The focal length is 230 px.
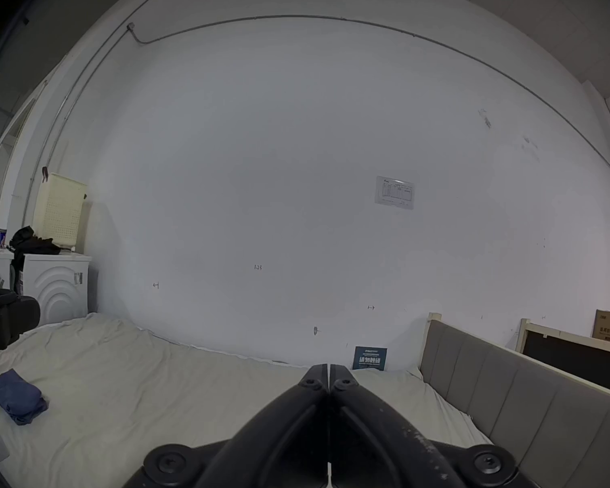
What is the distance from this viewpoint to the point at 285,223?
1.190 meters

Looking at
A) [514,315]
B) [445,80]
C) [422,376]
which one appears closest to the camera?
[422,376]

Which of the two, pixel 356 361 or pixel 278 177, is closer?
pixel 356 361

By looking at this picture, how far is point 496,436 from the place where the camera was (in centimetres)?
31.9

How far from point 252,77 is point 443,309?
192.0 cm

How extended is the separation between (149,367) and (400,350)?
122.0 cm

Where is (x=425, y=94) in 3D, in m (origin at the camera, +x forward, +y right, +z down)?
(1.258, 0.804, -1.094)

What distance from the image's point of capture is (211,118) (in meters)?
1.283

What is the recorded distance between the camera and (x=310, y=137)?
4.062 feet

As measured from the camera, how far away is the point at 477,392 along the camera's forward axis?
490 mm

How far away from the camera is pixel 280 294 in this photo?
45.28 inches

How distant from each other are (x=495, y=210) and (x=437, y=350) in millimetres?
1005

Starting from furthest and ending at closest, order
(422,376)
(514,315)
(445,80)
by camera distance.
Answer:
(445,80) > (514,315) > (422,376)

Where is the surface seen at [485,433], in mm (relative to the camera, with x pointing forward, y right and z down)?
(363, 521, 555)

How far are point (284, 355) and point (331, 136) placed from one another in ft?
4.053

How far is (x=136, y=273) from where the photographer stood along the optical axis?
121.4 centimetres

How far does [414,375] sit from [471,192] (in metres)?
1.147

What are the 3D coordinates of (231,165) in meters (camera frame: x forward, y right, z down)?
(1.239, -0.422, -0.450)

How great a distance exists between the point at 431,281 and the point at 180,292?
1415mm

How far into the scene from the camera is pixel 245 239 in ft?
3.904

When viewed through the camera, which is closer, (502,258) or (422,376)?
(422,376)

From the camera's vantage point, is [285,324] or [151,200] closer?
[285,324]

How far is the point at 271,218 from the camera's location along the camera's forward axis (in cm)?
119.6
